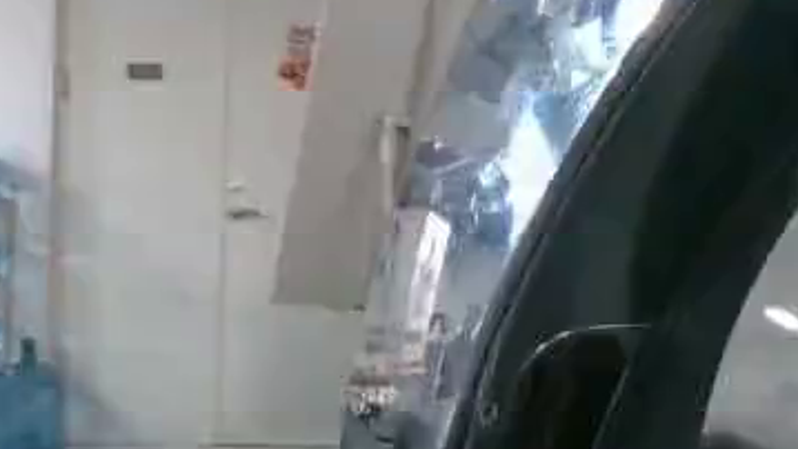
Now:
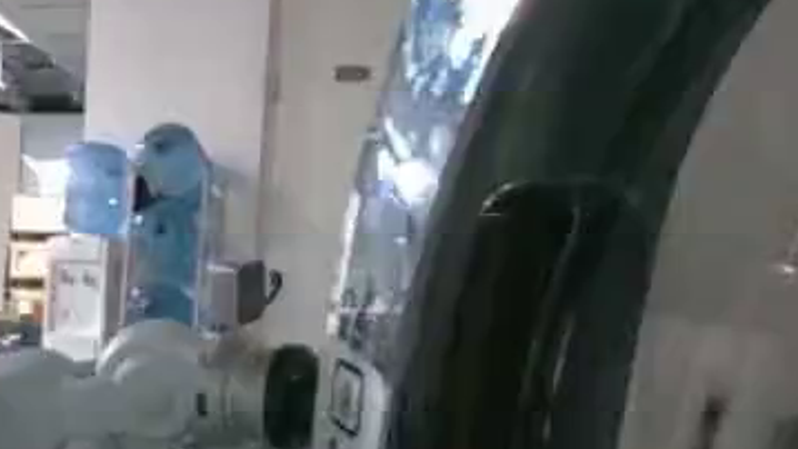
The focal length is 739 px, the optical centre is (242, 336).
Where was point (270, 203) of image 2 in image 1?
[64, 204]
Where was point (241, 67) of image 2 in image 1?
[27, 60]
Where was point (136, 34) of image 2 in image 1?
out of view
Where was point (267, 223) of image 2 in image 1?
[62, 226]
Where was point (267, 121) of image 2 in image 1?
[58, 118]
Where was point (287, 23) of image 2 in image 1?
[76, 15]
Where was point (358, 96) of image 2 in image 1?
[157, 96]
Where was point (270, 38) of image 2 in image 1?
[57, 31]
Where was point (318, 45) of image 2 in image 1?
[110, 40]
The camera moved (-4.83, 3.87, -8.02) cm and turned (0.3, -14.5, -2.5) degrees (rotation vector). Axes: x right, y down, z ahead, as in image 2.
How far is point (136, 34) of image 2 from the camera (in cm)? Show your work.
Same point in image 1: out of view, so can't triangulate
Estimated depth ≈ 357.4 cm
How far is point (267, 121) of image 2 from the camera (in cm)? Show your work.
Same point in image 1: (58, 118)
Lens distortion: small
Corrected for the turn = (58, 118) rotated by (-0.3, 14.5, 2.5) degrees = (258, 125)
Shift in x = 258 − 267 = -9 px, too small to triangulate
Estimated depth ≈ 351.7 cm
